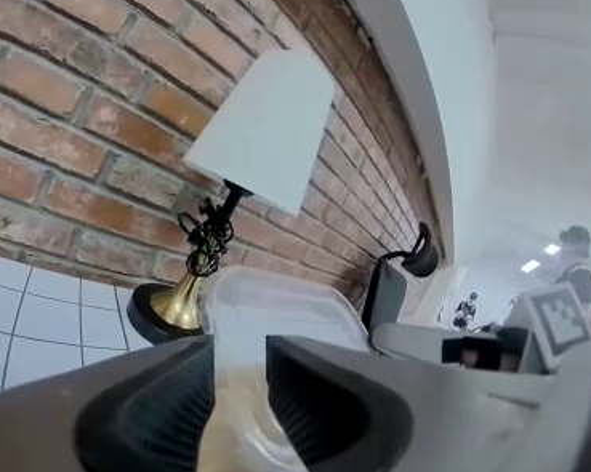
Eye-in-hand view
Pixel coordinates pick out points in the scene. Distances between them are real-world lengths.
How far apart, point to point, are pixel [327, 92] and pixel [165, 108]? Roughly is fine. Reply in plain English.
That's roughly 22 centimetres.
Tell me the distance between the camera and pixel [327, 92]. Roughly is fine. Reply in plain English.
28 centimetres, roughly.
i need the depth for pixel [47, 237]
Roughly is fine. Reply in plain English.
Maybe 21 centimetres.
